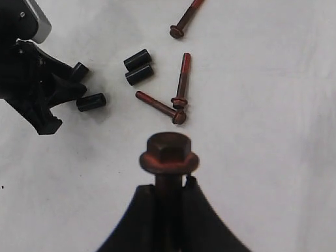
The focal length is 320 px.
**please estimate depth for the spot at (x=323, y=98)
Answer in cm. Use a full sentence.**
The camera is separated from the spot at (x=323, y=98) by 36.1 cm.

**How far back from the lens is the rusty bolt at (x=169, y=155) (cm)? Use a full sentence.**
The estimated depth of the rusty bolt at (x=169, y=155) from the camera is 10.0 cm.

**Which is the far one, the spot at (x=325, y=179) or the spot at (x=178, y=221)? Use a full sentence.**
Of the spot at (x=325, y=179) and the spot at (x=178, y=221), the more distant from the viewpoint is the spot at (x=325, y=179).

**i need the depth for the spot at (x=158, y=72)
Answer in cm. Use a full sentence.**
From where the picture was taken, the spot at (x=158, y=72) is about 42.2 cm away.

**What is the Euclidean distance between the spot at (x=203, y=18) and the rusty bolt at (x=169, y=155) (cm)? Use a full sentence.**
The direct distance between the spot at (x=203, y=18) and the rusty bolt at (x=169, y=155) works out to 36.6 cm.

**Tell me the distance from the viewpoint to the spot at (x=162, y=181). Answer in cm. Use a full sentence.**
The range from the camera to the spot at (x=162, y=181) is 10.3 cm.

